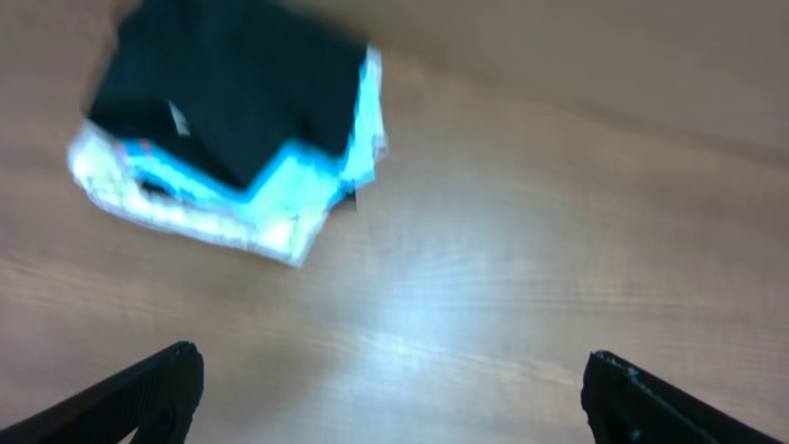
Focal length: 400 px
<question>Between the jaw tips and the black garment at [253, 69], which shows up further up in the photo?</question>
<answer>the black garment at [253, 69]</answer>
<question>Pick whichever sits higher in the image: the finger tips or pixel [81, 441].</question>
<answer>the finger tips</answer>
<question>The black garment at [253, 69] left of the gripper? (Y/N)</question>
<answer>Y</answer>
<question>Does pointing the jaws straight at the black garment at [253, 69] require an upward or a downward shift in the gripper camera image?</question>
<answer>up</answer>
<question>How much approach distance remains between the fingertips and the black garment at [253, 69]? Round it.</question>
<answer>11 in</answer>
